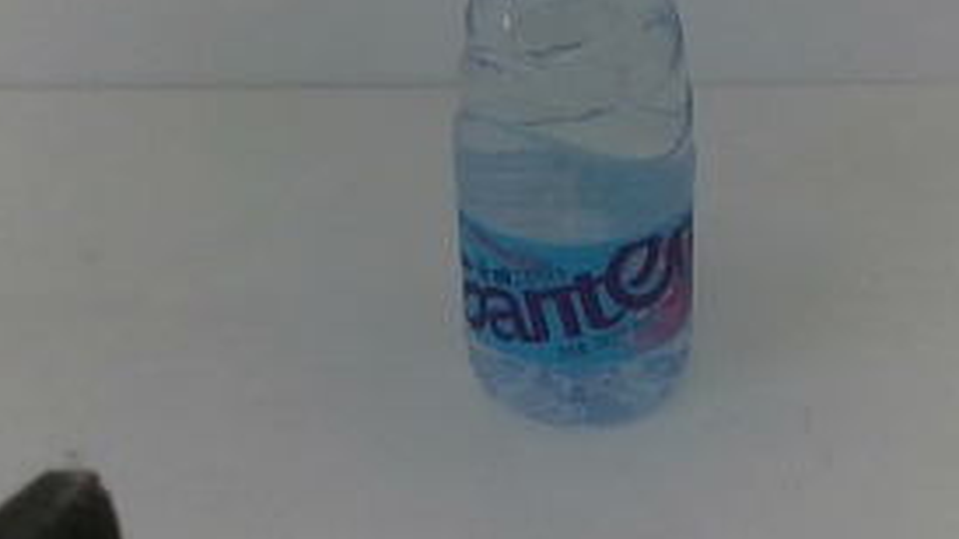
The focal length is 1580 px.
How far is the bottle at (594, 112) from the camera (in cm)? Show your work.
True size ≈ 6.2 cm
Edge pixels: (456, 112), (691, 112)
Size in pixels = 691 − 456 = 235 px
Distance = focal length × true size / size in pixels = 1580 × 6.2 / 235 = 41.7 cm
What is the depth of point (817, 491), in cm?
41.8
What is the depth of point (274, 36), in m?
0.65
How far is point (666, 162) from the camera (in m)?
0.42
